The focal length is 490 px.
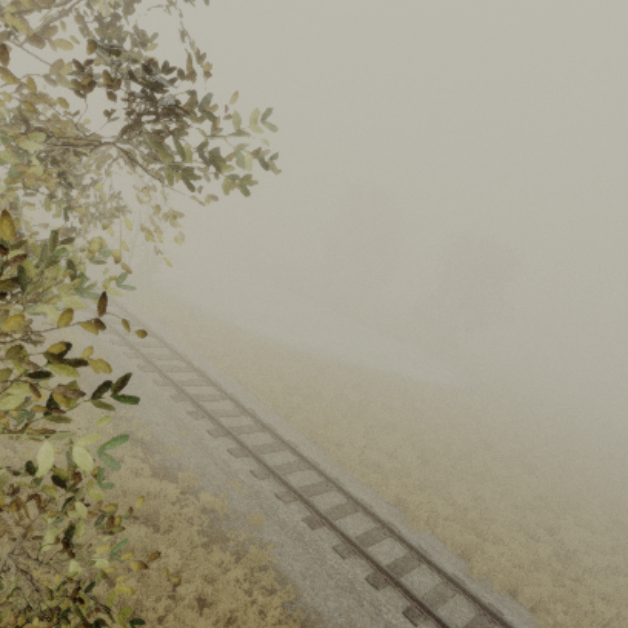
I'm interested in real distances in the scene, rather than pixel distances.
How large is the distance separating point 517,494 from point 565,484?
5.70 metres

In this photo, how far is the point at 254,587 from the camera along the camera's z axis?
30.2 ft

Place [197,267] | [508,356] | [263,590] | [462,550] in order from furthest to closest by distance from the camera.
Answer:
1. [508,356]
2. [197,267]
3. [462,550]
4. [263,590]

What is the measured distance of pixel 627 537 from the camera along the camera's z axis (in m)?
19.0

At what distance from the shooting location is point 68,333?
15.5 meters

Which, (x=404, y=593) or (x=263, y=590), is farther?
(x=404, y=593)

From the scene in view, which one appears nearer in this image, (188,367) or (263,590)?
(263,590)

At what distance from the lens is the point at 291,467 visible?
43.6 ft

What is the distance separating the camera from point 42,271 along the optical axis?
11.1ft

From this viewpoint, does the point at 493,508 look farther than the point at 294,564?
Yes

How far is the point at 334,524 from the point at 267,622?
291cm

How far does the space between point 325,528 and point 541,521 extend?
396 inches

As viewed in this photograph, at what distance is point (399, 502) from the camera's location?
14.4 metres

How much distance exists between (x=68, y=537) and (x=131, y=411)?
1089cm

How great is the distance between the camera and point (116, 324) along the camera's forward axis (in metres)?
19.1

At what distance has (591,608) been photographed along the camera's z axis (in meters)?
12.4

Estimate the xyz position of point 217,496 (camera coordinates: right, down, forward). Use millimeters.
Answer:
(-2245, 4318, 11249)

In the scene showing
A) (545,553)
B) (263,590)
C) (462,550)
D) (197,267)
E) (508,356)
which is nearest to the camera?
(263,590)

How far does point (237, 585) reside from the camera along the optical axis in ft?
29.7

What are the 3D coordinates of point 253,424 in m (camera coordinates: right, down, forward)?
(-1.88, 3.49, 15.13)

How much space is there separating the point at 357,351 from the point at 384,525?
22.4 meters
